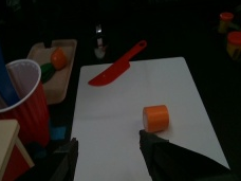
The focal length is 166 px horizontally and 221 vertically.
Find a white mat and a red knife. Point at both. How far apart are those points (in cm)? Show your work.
White mat: pixel (129, 180), depth ≈ 27.6 cm
Red knife: pixel (116, 66), depth ≈ 42.8 cm
Difference across the image ≈ 17.7 cm
Depth difference = 42.8 - 27.6 = 15.2 cm
Straight-line distance = sqrt(difference across the image^2 + depth difference^2) = sqrt(17.7^2 + 15.2^2) = 23.3 cm
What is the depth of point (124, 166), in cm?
28.9
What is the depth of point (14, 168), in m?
0.212
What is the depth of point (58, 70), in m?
0.444
